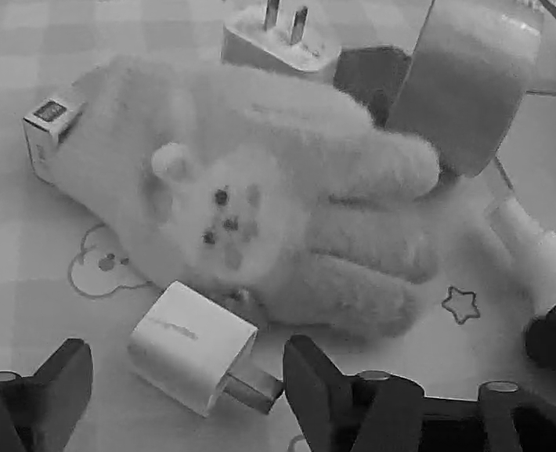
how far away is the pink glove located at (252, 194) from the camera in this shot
about 17.3 centimeters
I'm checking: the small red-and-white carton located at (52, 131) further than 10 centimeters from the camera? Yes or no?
yes
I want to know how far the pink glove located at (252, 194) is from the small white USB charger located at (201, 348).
about 4.8 centimeters
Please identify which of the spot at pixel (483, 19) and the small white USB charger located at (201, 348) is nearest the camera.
the small white USB charger located at (201, 348)
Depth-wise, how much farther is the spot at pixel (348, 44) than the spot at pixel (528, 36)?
about 11.3 centimeters
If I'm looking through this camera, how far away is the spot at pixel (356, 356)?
about 19.2 centimeters
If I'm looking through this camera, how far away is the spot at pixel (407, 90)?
about 20.3 centimeters
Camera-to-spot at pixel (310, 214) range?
about 17.4 centimeters
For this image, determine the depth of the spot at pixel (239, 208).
about 17.4 centimeters
